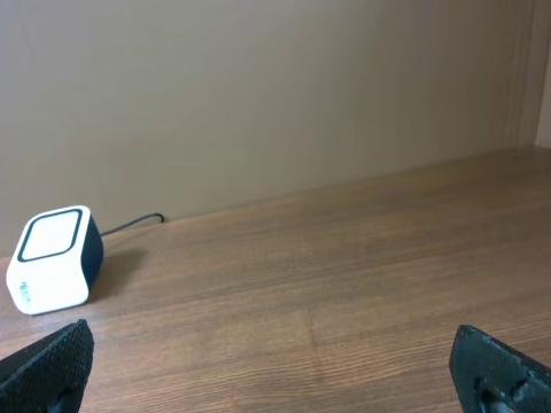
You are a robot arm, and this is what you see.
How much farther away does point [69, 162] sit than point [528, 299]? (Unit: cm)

It's 23.2 centimeters deeper.

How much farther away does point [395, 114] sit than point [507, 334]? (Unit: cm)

It's 29.5 centimeters deeper.

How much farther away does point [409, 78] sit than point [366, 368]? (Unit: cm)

It's 27.9 centimeters deeper.

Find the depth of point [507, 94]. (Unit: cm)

It's roughly 61.2 centimeters from the lens.

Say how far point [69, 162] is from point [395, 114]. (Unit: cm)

Looks like 51.9 centimeters.

